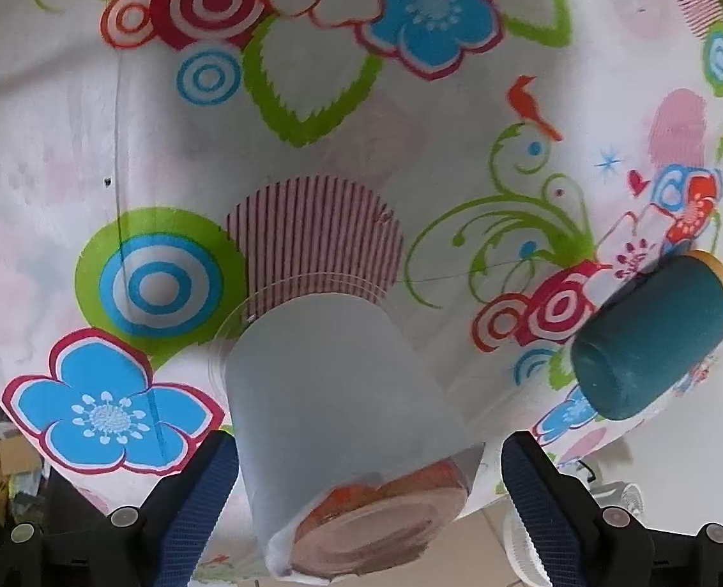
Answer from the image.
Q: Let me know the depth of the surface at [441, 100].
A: The surface at [441, 100] appears at a camera distance of 0.107 m.
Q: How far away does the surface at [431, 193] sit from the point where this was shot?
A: Looking through the camera, the surface at [431, 193] is about 0.124 m away.
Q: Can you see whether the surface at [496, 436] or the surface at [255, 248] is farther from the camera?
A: Between the surface at [496, 436] and the surface at [255, 248], the more distant from the lens is the surface at [496, 436].
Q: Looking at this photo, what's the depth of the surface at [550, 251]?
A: Seen from the camera, the surface at [550, 251] lies at a depth of 0.154 m.
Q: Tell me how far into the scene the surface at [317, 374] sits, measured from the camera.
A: The picture puts the surface at [317, 374] at a depth of 0.105 m.
